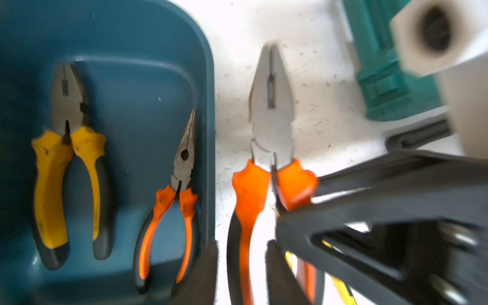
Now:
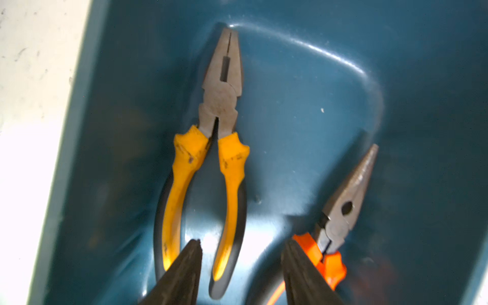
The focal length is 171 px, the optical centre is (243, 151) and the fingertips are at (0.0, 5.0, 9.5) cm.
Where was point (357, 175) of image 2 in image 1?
[185, 131]
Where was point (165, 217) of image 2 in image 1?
[35, 202]
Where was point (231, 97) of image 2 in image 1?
[75, 104]
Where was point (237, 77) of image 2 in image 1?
[76, 90]
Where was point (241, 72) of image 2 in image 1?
[79, 87]
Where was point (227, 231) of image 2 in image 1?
[93, 197]
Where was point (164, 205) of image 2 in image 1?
[34, 193]
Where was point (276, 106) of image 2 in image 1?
[124, 106]
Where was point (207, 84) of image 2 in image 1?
[53, 101]
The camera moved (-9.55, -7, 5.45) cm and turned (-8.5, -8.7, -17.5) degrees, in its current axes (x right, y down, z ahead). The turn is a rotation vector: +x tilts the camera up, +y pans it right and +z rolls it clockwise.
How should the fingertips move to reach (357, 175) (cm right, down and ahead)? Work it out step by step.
Match in image 1: (185, 131)
Lens distortion: small
With the camera's turn undone = (185, 131) rotated by (8.5, 8.7, 17.5) degrees = (223, 93)
Disparity in x = 223 − 357 = -134 px
Pixels from centre = 223 − 243 = -20 px
Depth = (focal length × move right − pixels from centre × move ahead) / disparity = (171 × (-9.55) − (-20) × 5.45) / (-134) = (-1633.05 − (-109)) / (-134) = -1524.05 / (-134) = 11.4 cm
Right of the camera = (x − centre x) × depth / focal length = (357 − 243) × 11.4 / 171 = 7.6 cm
Down from the camera = (y − centre y) × depth / focal length = (175 − 151) × 11.4 / 171 = 1.6 cm
Offset = (right, down, depth) − fingertips = (7.6, 1.6, 11.4) − (0.0, 5.0, 9.5) = (7.6, -3.4, 1.9) cm
Would the fingertips close on that exact spot? no
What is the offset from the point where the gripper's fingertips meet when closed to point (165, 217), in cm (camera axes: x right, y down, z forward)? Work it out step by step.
Match in image 1: (35, 202)
Lens distortion: small
With the camera's turn undone = (35, 202) rotated by (8.5, 8.7, 17.5) degrees = (89, 120)
Disparity in y = 120 − 217 = -97 px
Pixels from centre = 120 − 151 = -31 px
Depth = (focal length × move down − pixels from centre × move ahead) / disparity = (171 × (-7) − (-31) × 5.45) / (-97) = (-1197 − (-168.95)) / (-97) = -1028.05 / (-97) = 10.6 cm
Right of the camera ≈ -4.8 cm
Down from the camera ≈ 3.9 cm
Offset = (right, down, depth) − fingertips = (-4.8, 3.9, 10.6) − (0.0, 5.0, 9.5) = (-4.8, -1.1, 1.1) cm
Would the fingertips close on that exact spot? maybe
